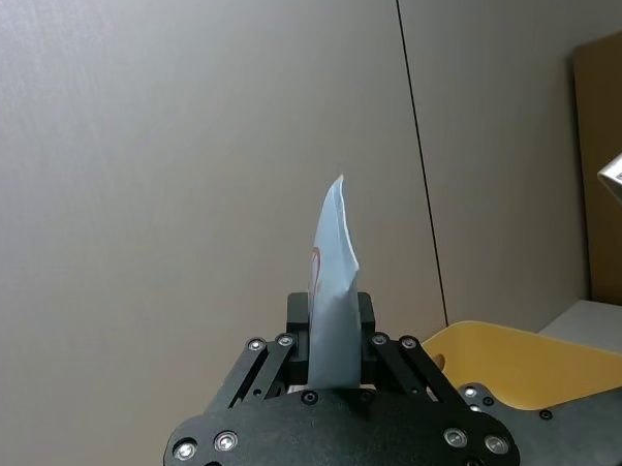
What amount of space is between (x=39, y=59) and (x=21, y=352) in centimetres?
23.2

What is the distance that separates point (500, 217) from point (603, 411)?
0.553 m

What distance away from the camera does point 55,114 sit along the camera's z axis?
0.326 metres

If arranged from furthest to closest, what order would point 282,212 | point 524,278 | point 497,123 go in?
point 524,278 > point 497,123 > point 282,212

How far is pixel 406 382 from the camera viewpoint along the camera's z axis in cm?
13.7

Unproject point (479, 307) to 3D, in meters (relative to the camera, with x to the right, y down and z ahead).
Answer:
(0.276, 0.122, 0.661)

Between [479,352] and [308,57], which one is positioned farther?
[479,352]

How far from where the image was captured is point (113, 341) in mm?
359

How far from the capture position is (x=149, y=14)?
14.19 inches

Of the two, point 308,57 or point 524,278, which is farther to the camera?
point 524,278

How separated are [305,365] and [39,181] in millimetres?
288

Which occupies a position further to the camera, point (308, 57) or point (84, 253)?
point (308, 57)

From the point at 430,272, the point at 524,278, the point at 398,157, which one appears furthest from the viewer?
the point at 524,278

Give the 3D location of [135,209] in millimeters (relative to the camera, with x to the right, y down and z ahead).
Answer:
(-156, -21, 364)

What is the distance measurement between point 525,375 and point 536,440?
45.4 cm

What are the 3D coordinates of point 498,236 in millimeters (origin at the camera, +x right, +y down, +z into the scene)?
(316, 5, 679)

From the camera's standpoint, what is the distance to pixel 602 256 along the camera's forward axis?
0.814 m

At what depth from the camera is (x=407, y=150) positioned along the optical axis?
0.550 meters

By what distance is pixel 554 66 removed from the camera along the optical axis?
0.751 metres

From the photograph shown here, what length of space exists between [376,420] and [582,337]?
79.8 cm

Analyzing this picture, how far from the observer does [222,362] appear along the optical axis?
41.8 cm

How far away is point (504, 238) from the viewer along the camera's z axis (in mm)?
691

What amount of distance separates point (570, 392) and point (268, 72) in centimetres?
54.0
